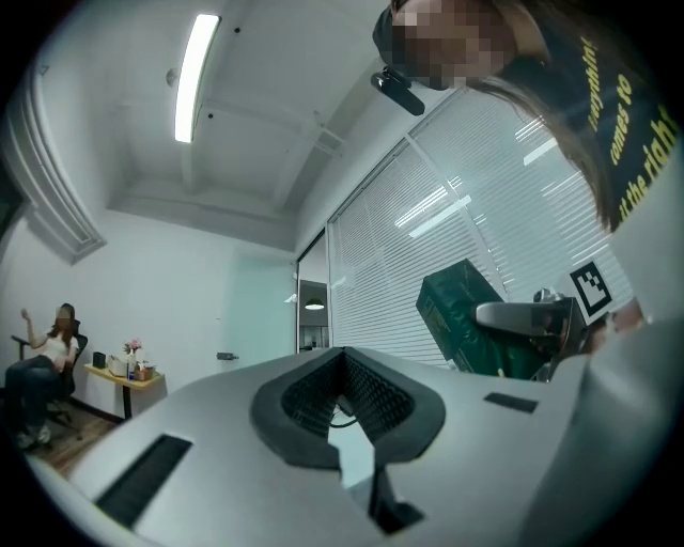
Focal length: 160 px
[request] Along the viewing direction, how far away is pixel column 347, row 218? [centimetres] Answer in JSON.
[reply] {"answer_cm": 140.6}
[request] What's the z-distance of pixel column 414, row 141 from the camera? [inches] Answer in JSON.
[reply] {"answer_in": 32.6}
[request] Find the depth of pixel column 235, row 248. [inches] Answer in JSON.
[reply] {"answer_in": 74.6}
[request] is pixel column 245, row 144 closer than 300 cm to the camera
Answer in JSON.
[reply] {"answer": true}
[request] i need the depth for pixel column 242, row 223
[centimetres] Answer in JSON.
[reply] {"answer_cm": 220.9}
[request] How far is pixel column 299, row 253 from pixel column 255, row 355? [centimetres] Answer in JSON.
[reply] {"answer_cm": 140.4}
